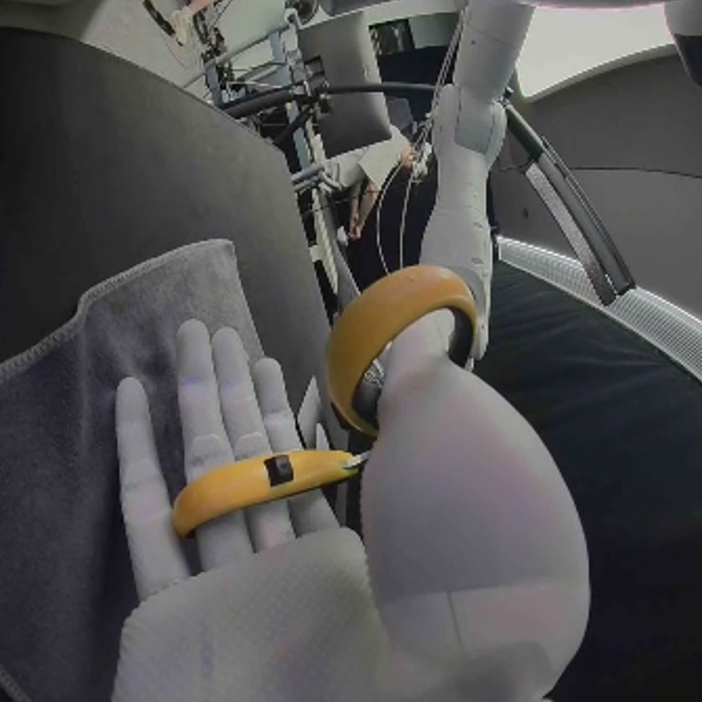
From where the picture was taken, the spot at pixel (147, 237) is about 171 mm away.
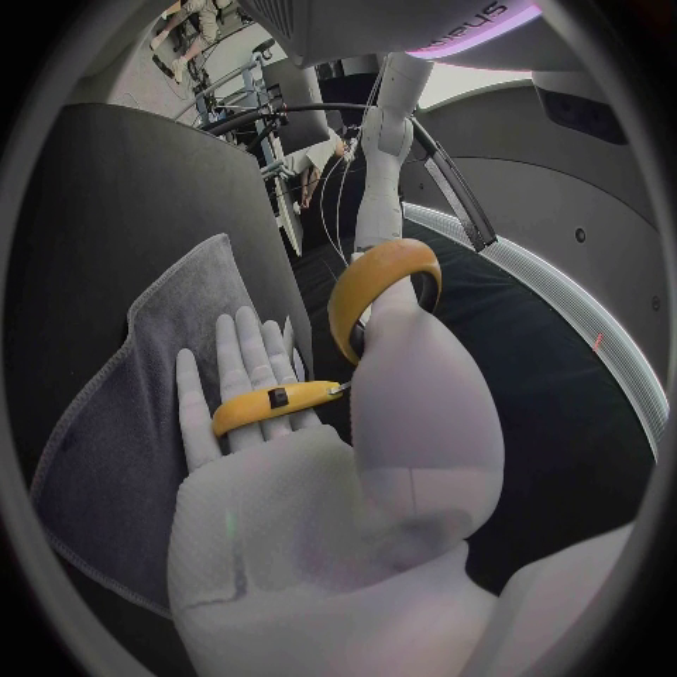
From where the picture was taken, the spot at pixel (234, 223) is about 285 mm away.
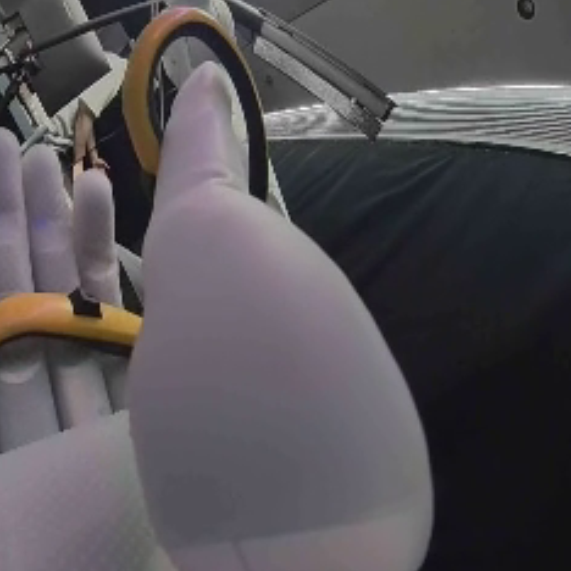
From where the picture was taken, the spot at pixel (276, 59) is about 760 mm away.
